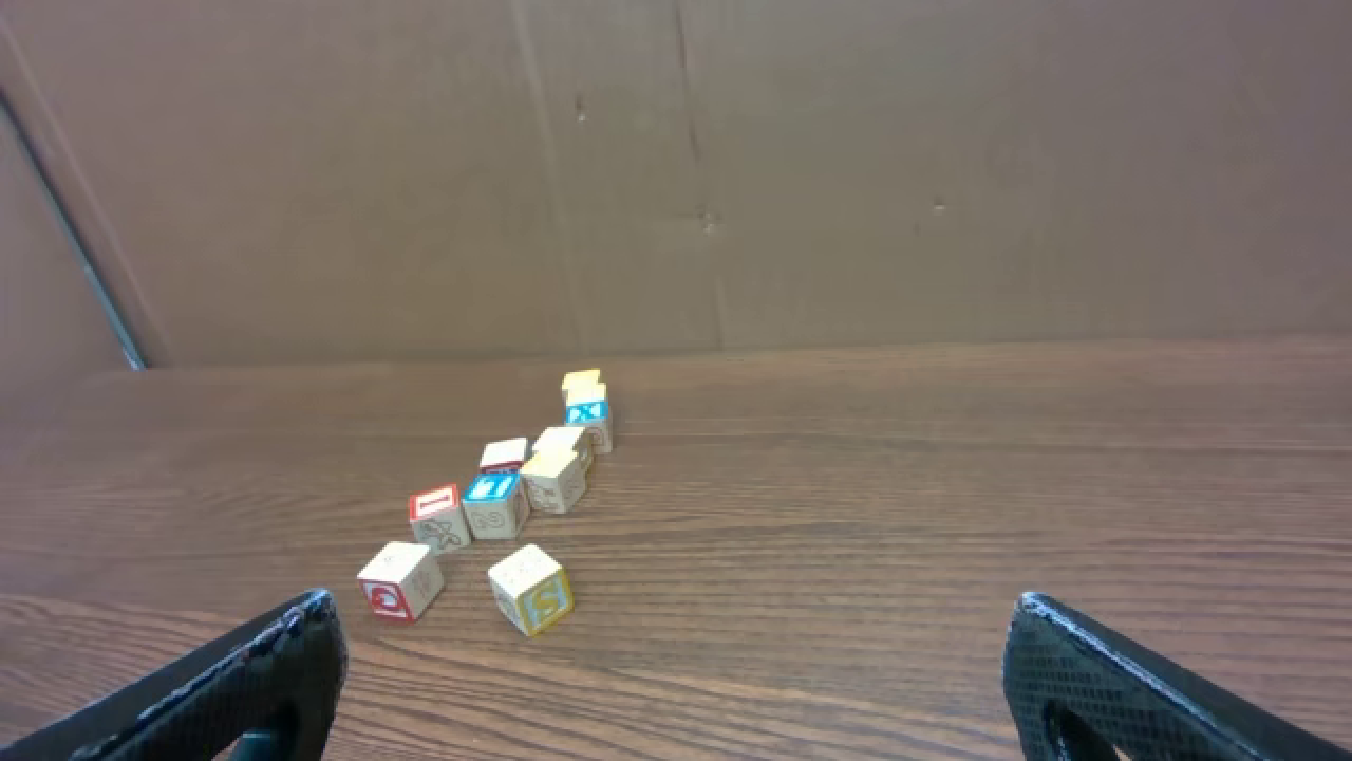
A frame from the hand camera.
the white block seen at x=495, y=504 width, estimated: 39 mm.
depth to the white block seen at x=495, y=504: 422 mm.
